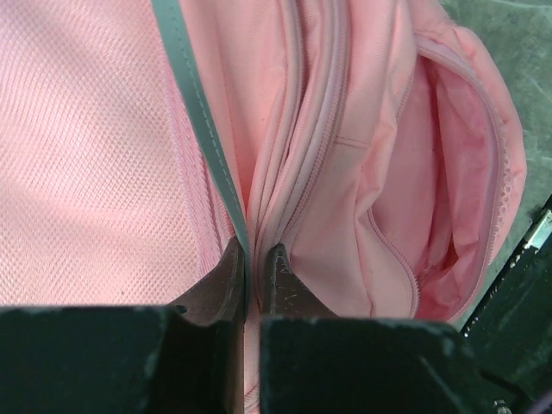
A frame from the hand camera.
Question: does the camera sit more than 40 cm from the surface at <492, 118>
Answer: No

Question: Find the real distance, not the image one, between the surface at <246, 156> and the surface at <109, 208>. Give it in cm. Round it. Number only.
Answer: 7

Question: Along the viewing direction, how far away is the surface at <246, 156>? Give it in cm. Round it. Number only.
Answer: 15

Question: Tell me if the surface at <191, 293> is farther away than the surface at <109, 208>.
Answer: No

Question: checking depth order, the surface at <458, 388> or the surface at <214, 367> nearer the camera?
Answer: surface at <458, 388>

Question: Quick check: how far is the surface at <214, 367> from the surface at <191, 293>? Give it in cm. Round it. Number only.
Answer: 3

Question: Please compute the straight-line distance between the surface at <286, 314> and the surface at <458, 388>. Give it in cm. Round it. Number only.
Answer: 5

